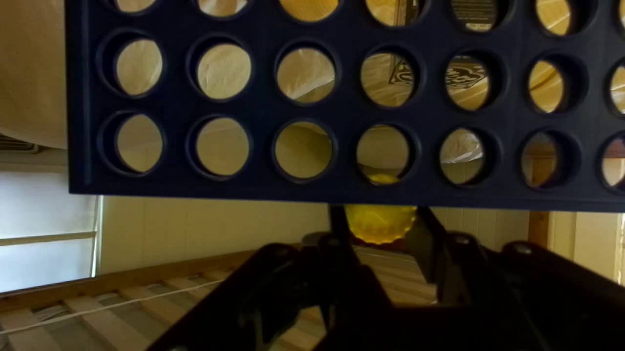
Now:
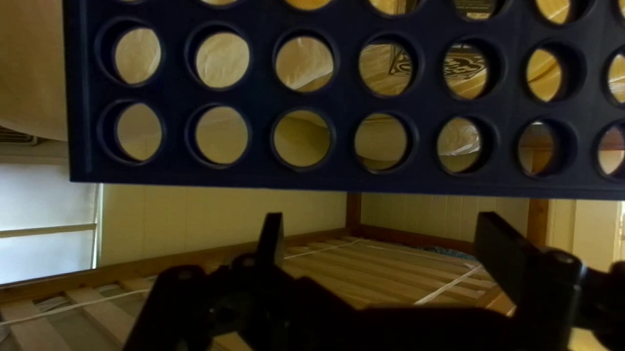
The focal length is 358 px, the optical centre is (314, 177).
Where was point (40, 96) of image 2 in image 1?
[41, 105]
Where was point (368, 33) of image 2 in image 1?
[370, 44]
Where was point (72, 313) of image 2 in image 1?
[71, 322]
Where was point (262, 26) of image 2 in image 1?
[264, 37]
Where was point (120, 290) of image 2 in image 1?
[120, 299]
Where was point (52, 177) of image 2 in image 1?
[52, 185]
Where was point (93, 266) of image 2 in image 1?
[92, 274]
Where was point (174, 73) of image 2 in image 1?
[175, 84]
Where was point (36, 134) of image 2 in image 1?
[37, 142]
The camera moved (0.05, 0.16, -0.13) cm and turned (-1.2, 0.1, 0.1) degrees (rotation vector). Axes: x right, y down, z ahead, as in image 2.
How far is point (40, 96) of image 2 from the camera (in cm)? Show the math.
Match in image 1: (41, 105)
Lens distortion: small
With the camera's turn undone = (41, 105) rotated by (1.2, -0.1, -0.1) degrees = (39, 98)
Shift in y = 98 - 96 = 2 px, too small to triangulate
Depth: about 40.1 cm
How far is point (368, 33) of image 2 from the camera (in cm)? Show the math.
Match in image 1: (370, 44)
Lens distortion: small
With the camera's turn undone = (370, 44) rotated by (1.2, -0.1, -0.1) degrees = (370, 35)
Shift in x = 370 - 368 = 2 px, too small to triangulate
Depth: about 14.1 cm
